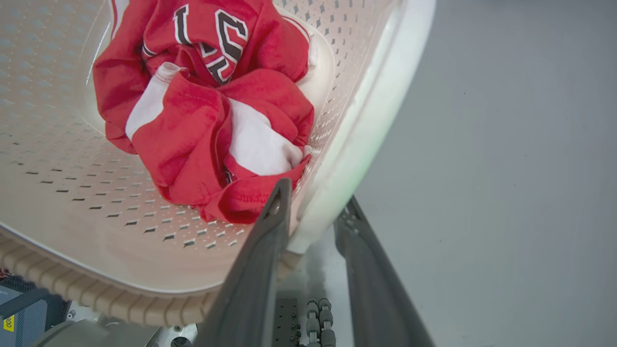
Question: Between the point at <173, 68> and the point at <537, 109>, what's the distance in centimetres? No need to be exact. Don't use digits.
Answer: sixty centimetres

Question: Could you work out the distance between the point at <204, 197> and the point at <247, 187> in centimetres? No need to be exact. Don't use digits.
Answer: four centimetres

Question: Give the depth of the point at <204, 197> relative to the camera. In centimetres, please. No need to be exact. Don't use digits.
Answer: eighteen centimetres

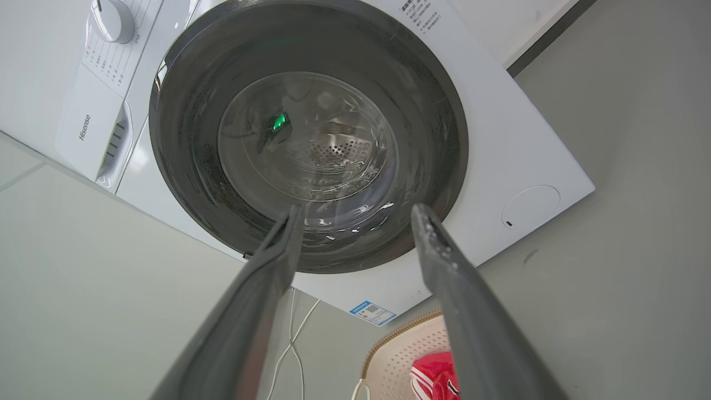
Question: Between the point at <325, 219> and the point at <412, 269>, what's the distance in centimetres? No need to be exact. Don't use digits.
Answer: twenty-four centimetres

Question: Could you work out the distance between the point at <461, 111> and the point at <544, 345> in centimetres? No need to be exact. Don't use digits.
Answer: forty-four centimetres

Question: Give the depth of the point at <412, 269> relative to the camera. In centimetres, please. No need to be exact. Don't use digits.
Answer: sixty-three centimetres

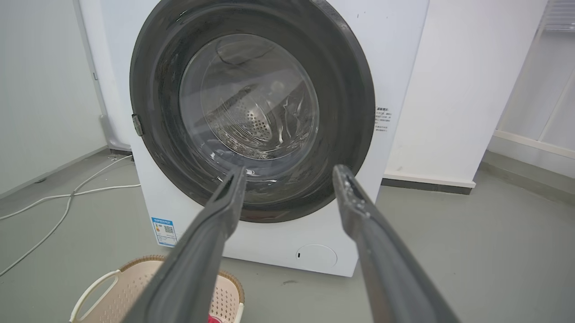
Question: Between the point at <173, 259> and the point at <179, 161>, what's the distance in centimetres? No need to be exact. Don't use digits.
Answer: fifty centimetres

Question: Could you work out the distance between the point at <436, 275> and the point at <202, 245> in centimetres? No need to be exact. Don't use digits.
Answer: eighty-seven centimetres

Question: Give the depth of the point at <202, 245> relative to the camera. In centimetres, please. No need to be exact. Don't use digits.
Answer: seven centimetres

